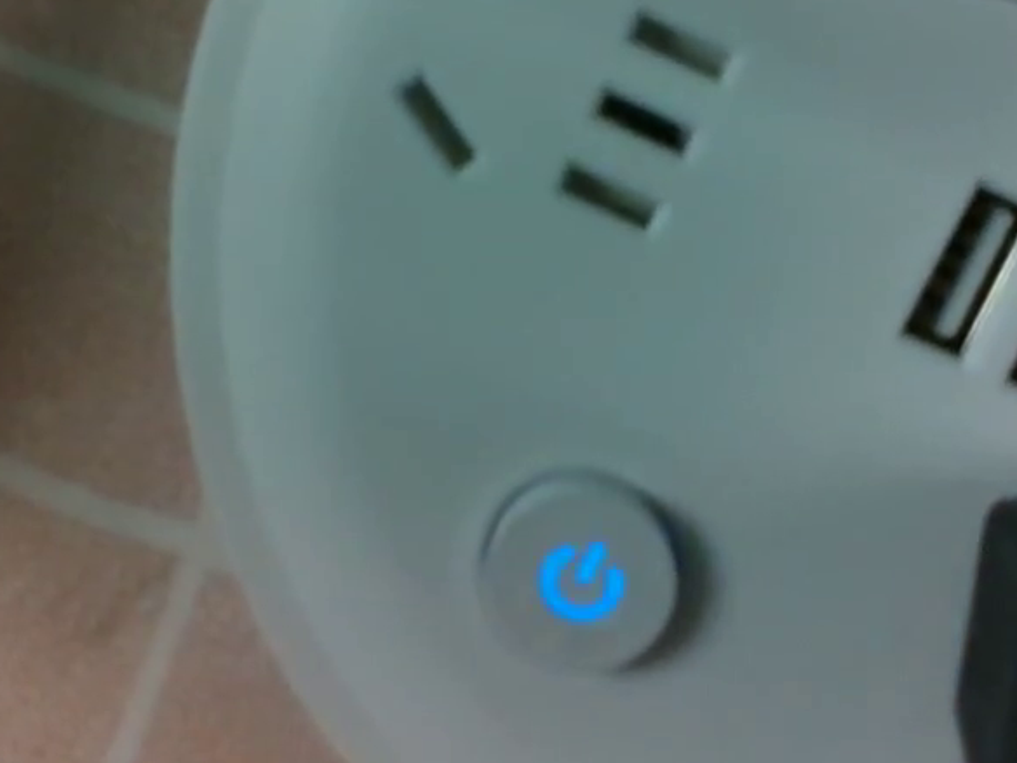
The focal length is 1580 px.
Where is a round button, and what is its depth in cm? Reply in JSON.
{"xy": [582, 565], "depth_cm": 12.2}
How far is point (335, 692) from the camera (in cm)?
12.8
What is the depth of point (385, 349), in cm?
12.2
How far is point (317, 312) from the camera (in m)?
0.123
